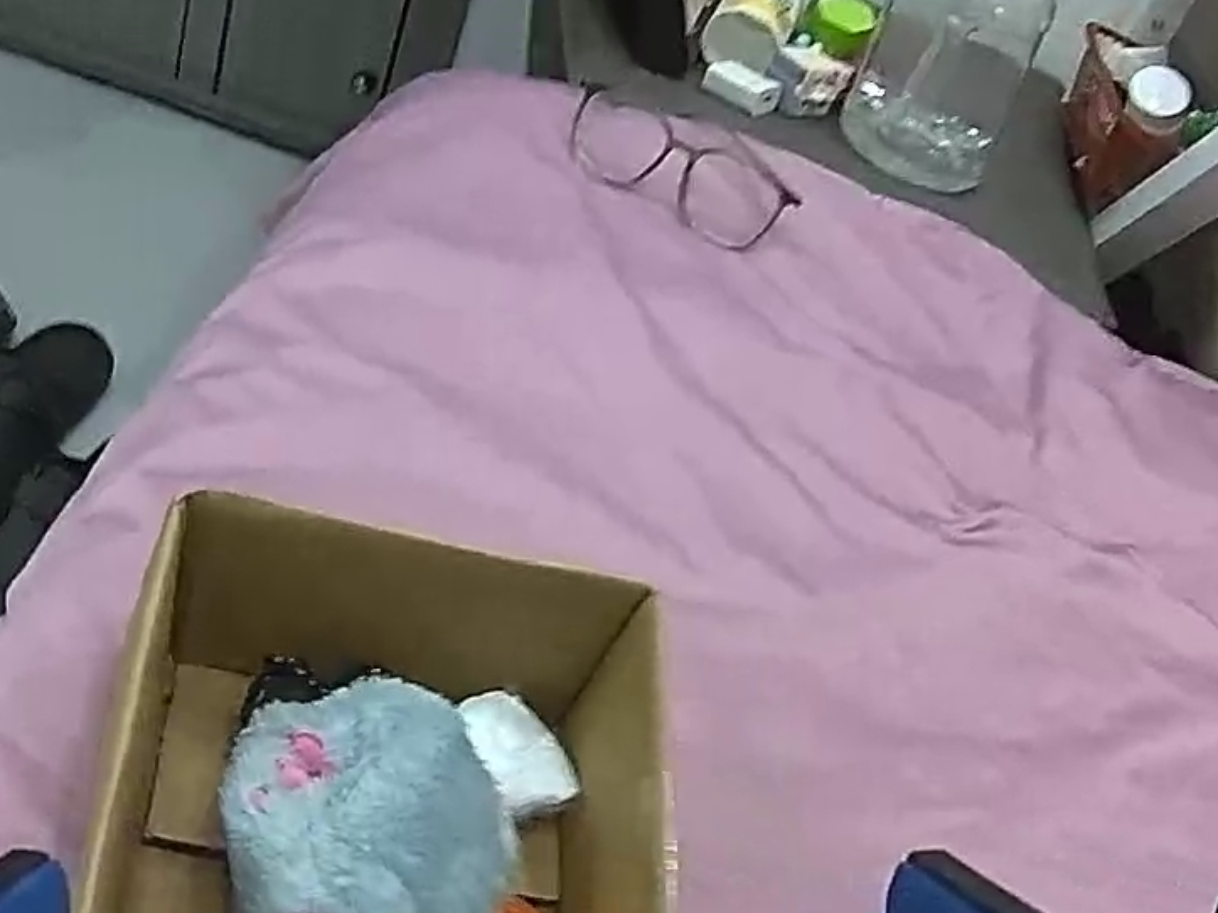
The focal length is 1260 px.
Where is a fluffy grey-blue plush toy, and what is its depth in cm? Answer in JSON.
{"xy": [369, 841], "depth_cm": 32.3}
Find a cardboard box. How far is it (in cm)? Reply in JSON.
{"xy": [246, 583], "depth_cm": 39.7}
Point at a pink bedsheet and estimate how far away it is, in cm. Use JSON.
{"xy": [996, 590], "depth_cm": 56.2}
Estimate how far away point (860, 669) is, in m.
0.515
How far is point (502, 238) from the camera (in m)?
0.620
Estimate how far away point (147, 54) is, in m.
1.411
